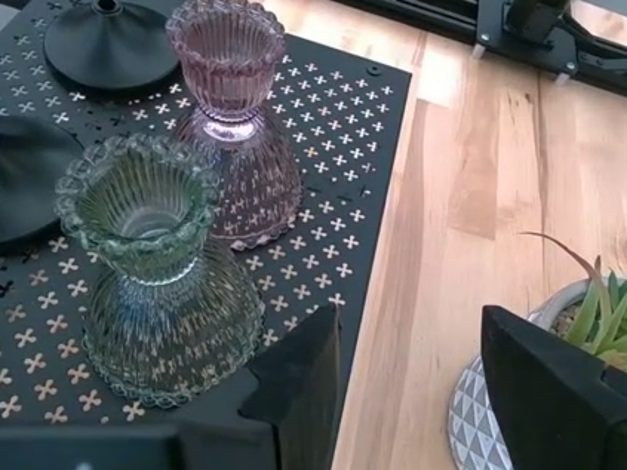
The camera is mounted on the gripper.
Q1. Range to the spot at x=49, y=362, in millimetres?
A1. Looks like 190 millimetres.

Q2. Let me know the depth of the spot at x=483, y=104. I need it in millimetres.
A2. 507 millimetres.

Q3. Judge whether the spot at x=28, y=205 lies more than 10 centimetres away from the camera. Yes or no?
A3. yes

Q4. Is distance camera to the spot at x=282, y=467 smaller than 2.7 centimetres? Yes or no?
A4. no

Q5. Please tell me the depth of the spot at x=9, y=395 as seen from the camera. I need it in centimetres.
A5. Estimated at 18.3 centimetres.

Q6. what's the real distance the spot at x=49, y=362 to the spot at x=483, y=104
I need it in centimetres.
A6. About 46.6 centimetres.

